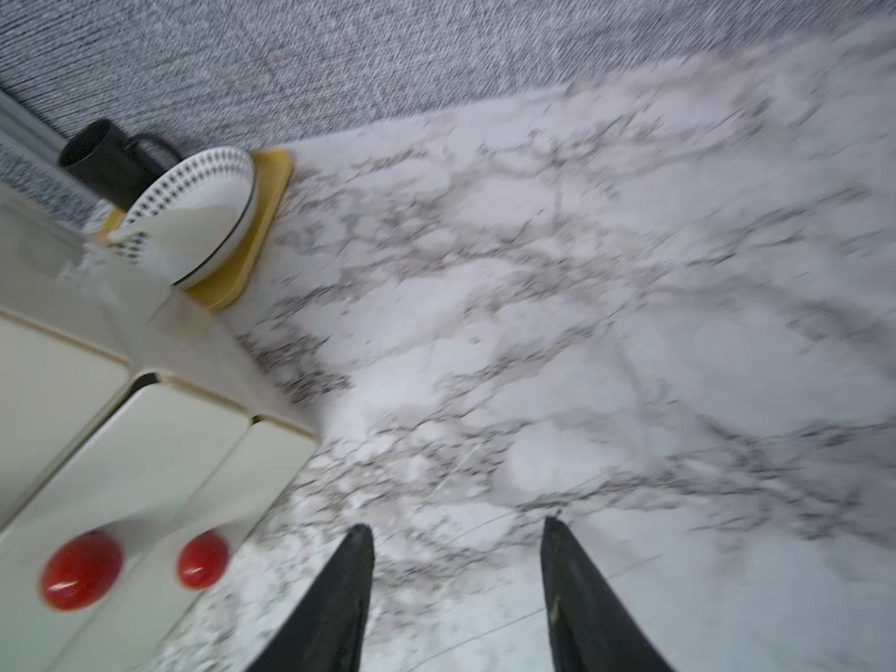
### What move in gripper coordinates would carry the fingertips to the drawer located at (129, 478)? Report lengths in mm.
left by 170mm, down by 63mm, forward by 79mm

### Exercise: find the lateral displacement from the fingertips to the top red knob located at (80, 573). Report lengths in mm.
left by 180mm

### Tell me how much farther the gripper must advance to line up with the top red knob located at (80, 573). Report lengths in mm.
about 49mm

